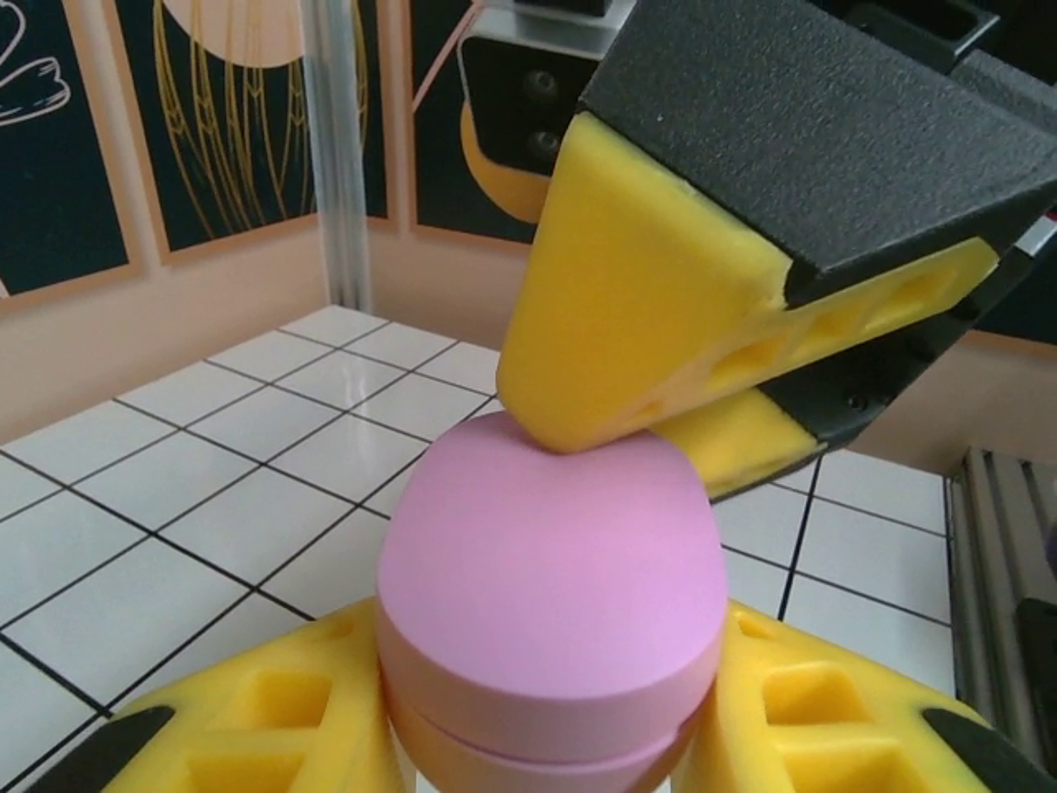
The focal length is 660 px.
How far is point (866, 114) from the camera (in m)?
0.073
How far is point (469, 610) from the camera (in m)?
0.064
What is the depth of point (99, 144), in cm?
55.9
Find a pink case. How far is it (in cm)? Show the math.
Location: (552, 585)
Edge pixels: (378, 568), (724, 616)
Size in pixels = sqrt((724 - 378)^2 + (616 - 568)^2) = 349 px
True size ≈ 3.6 cm
Distance from the camera = focal length * true size / size in pixels = 660 * 3.6 / 349 = 6.8 cm
